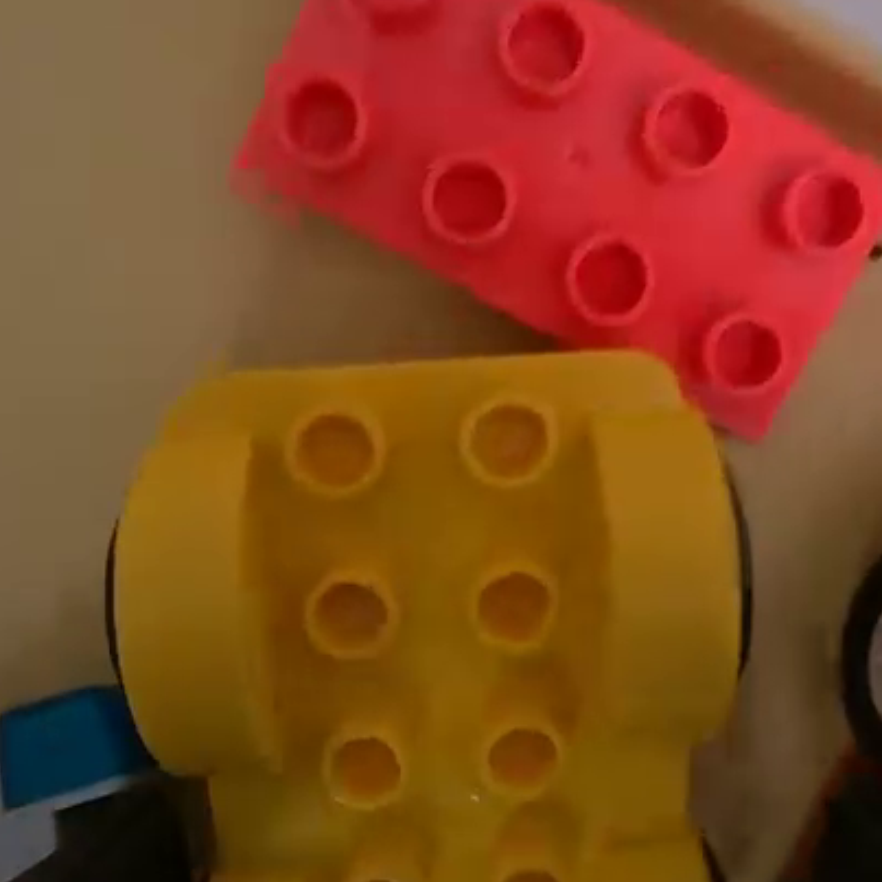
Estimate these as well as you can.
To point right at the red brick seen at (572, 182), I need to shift 0.8 centimeters to the right and 6.6 centimeters up.
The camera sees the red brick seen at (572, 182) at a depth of 8.9 centimeters.
